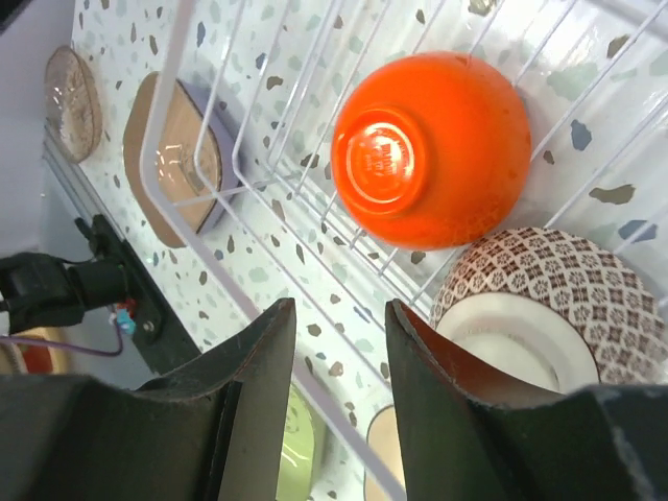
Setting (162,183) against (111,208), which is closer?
(162,183)

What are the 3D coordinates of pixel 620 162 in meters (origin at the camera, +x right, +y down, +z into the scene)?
(0.140, -0.048, 0.204)

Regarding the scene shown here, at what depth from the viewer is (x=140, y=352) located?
1.952 feet

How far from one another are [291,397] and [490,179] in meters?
0.301

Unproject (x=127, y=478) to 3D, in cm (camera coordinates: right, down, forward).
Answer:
(-2.3, 2.4, 4.3)

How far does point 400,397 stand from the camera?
0.114 meters

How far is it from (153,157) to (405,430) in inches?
9.55

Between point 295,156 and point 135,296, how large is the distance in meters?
0.352

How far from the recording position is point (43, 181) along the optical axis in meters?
0.697

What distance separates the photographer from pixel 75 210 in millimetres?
637

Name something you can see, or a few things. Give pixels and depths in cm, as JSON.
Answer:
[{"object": "brown plate", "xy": [172, 157], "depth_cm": 43.2}, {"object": "orange bowl", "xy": [444, 146], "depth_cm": 17.8}, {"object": "patterned bowl", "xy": [553, 303], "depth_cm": 17.2}, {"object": "pale round dish", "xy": [72, 99], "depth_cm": 55.7}]

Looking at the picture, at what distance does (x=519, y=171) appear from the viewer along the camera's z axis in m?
0.201

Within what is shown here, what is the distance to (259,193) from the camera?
14.72 inches

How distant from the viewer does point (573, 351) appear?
0.163 m

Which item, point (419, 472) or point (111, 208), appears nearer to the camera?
point (419, 472)

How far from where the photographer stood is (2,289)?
436 millimetres

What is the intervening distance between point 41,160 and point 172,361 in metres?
0.430
